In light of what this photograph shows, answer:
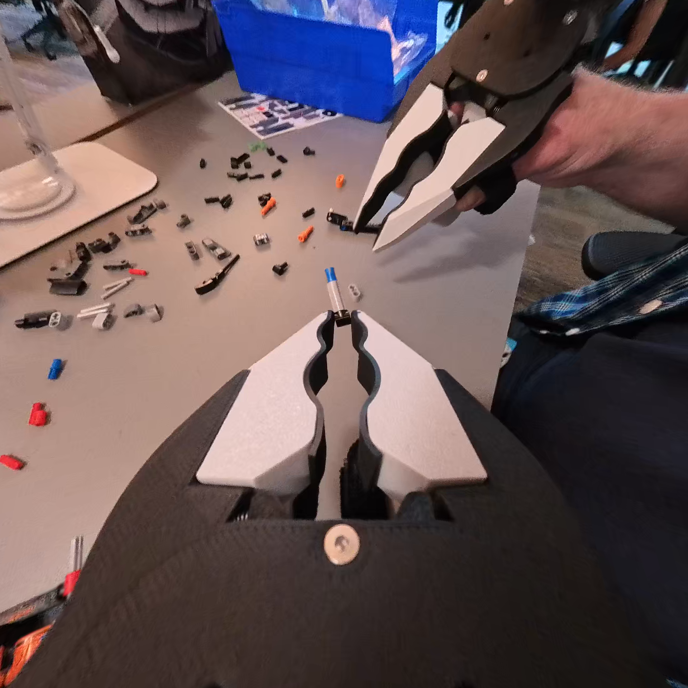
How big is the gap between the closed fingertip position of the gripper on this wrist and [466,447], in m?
0.096

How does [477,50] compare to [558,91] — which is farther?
[477,50]

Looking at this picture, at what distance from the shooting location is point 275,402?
8.2 cm

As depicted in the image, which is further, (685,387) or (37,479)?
(37,479)

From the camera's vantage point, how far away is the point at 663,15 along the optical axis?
153.9 centimetres

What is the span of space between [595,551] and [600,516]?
0.016m

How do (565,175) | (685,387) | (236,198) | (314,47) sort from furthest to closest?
(314,47)
(236,198)
(565,175)
(685,387)

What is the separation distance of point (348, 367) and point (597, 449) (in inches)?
6.14

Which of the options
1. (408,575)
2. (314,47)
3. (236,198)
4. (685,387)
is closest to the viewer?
(408,575)

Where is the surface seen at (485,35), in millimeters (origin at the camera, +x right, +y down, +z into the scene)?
(84, -184, 172)

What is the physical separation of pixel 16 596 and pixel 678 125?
473mm

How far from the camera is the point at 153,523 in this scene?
56 millimetres

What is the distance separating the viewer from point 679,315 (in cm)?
18.0

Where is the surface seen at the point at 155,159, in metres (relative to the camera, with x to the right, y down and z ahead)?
(-0.250, -0.245, 0.383)

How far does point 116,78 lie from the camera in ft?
1.423

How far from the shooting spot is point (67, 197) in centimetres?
32.1

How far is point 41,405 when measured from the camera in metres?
0.204

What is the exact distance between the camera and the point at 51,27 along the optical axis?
276.1 centimetres

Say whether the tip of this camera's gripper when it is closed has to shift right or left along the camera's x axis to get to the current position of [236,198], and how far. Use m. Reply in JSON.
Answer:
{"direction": "left", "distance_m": 0.128}

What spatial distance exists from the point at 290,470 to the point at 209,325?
212 millimetres

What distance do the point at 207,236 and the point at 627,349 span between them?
36.4 centimetres

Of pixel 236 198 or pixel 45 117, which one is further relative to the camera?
pixel 45 117

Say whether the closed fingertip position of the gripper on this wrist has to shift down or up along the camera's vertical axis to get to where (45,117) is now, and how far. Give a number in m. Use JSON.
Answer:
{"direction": "up", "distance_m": 0.327}

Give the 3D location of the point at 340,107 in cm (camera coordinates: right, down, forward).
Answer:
(-0.6, -37.4, 45.6)

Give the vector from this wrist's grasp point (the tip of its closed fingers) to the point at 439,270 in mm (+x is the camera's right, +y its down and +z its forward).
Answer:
(95, -58, 136)

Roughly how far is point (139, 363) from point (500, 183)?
0.291 meters

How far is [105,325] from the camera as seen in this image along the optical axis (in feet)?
0.786
